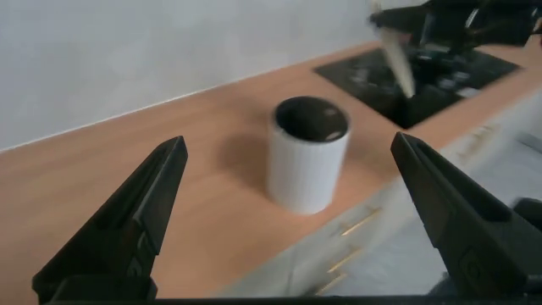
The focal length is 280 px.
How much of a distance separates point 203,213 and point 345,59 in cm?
88.1

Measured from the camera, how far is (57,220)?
546 millimetres

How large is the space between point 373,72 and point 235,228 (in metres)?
0.829

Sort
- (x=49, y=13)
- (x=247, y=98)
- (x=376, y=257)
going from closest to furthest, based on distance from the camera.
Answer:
(x=49, y=13), (x=247, y=98), (x=376, y=257)

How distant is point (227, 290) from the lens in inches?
18.53

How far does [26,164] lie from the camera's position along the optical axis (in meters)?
0.651

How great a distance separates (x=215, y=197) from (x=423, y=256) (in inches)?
50.12

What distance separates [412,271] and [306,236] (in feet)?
3.557

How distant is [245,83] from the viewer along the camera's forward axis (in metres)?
0.956

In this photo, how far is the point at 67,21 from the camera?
60.8cm

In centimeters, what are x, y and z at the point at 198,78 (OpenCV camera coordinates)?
(-22.6, -24.6, 88.4)

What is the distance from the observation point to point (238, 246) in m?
0.519

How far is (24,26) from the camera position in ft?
1.879

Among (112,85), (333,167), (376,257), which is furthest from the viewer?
(376,257)

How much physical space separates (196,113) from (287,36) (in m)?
0.449

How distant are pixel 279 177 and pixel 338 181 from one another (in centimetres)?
18.1

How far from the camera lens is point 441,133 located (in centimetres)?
80.5

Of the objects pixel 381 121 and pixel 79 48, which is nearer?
pixel 79 48

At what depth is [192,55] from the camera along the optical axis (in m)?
0.825

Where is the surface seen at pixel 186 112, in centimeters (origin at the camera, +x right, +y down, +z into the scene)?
(-24.4, -12.7, 81.9)

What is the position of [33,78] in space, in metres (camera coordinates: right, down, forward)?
(-0.547, -0.178, 0.633)

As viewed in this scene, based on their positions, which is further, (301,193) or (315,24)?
(315,24)

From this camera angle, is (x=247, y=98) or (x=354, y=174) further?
(x=247, y=98)
